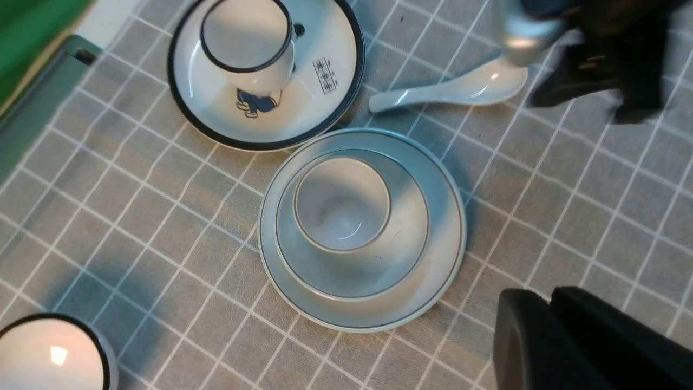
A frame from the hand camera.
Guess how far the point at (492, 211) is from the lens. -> Around 44.3 cm
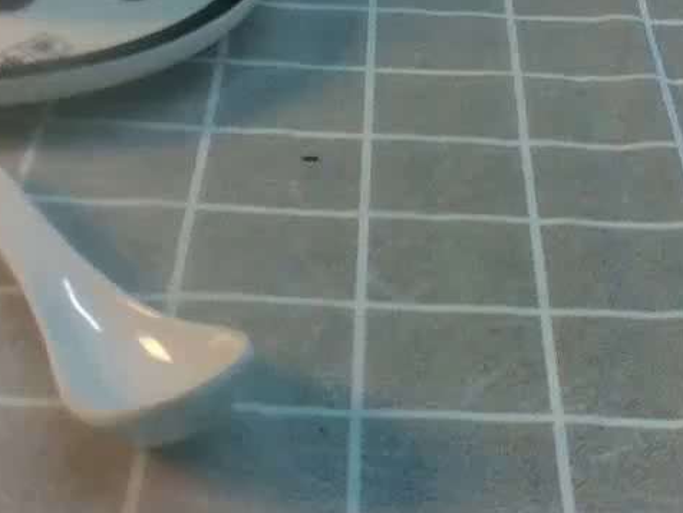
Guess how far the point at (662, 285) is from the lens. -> Around 34.7 cm
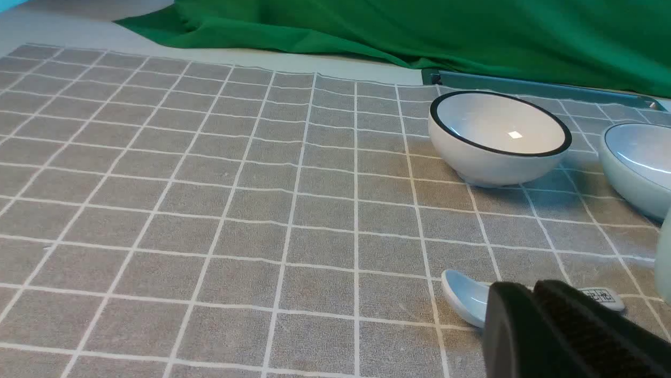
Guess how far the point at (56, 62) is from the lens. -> Around 52.0 cm
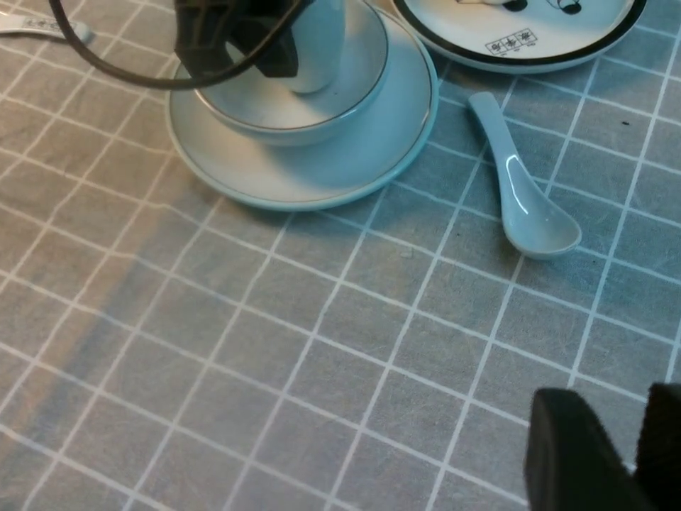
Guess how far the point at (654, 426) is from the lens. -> Around 10.8 cm
